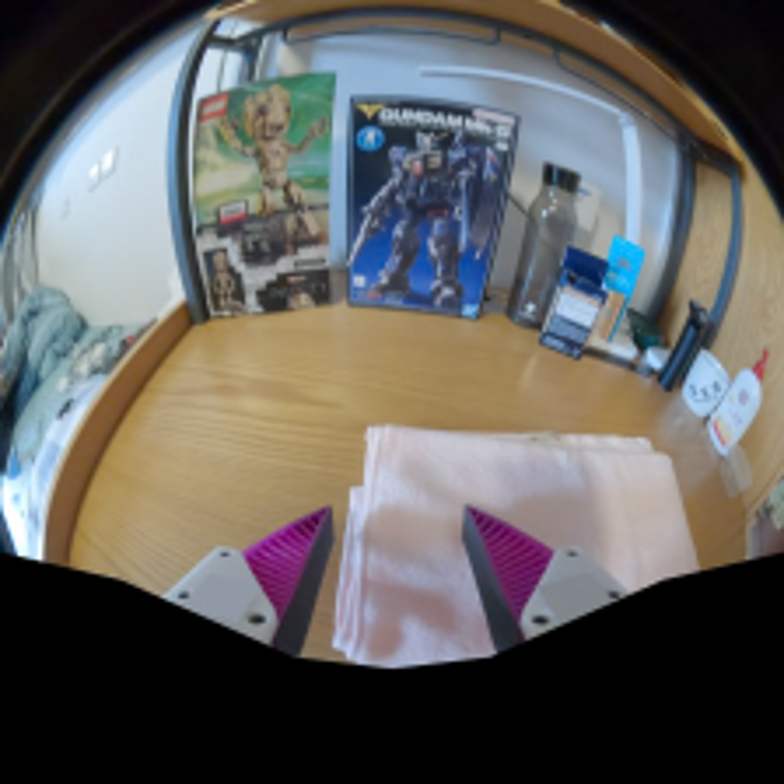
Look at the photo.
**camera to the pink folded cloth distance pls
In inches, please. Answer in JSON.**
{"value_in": 6.6}

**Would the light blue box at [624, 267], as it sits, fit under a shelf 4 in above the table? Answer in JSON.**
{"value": false}

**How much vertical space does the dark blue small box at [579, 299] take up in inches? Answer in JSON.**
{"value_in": 5.4}

